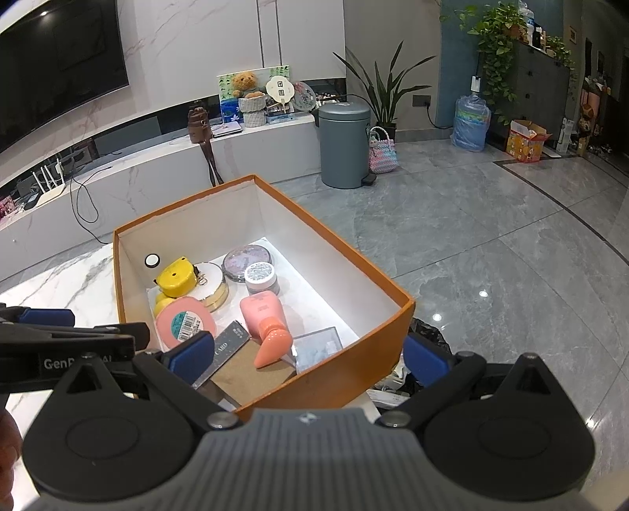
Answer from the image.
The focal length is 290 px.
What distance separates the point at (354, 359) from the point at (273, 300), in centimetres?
13.0 cm
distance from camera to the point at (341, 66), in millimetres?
1469 mm
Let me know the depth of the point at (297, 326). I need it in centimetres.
34.5 cm
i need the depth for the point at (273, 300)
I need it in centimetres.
31.1 cm
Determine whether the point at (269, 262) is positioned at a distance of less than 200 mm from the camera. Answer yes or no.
no
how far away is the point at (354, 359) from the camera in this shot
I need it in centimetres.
20.8 cm
